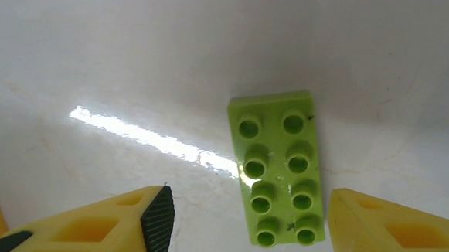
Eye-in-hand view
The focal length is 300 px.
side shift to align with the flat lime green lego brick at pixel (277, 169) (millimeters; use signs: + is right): +10
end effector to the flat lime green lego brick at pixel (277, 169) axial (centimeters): 2.2
